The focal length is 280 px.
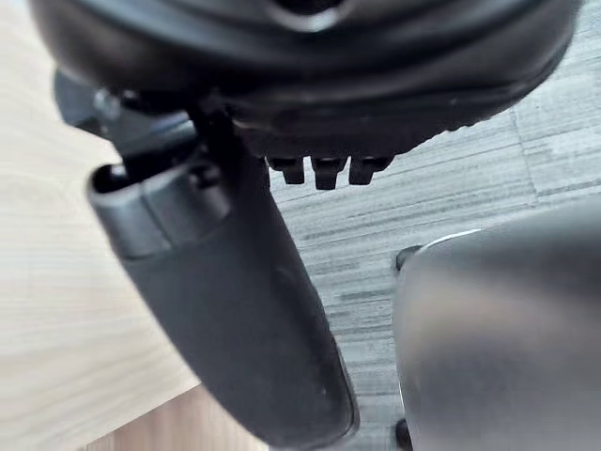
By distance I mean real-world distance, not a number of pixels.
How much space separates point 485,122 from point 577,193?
20.3cm

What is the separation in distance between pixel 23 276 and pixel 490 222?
0.679 m

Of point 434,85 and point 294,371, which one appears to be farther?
point 294,371

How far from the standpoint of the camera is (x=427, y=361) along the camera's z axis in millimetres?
121

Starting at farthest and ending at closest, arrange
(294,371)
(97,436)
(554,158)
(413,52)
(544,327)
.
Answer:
(554,158) → (97,436) → (544,327) → (294,371) → (413,52)

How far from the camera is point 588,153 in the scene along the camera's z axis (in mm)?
502

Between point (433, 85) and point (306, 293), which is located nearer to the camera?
point (433, 85)

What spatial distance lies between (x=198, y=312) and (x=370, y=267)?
0.562 meters

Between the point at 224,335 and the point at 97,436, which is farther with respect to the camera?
the point at 97,436

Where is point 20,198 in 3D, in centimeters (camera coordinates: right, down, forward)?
(-28.6, -2.8, 28.2)

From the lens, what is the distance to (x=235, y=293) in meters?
0.061

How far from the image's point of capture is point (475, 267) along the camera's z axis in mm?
123

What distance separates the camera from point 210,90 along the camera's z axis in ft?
0.160

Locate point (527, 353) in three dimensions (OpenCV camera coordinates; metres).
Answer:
(0.075, 0.043, 0.096)

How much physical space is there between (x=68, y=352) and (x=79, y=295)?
2.27 inches

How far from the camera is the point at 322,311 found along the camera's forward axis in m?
0.085

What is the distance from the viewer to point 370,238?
1.983ft

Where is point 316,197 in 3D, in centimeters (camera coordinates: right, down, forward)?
(2.6, -6.8, 65.3)

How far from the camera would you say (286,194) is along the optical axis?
2.219ft

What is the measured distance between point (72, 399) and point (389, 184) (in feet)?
1.921

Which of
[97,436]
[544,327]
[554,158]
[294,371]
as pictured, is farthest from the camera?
[554,158]

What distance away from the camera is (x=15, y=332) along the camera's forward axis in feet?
0.824
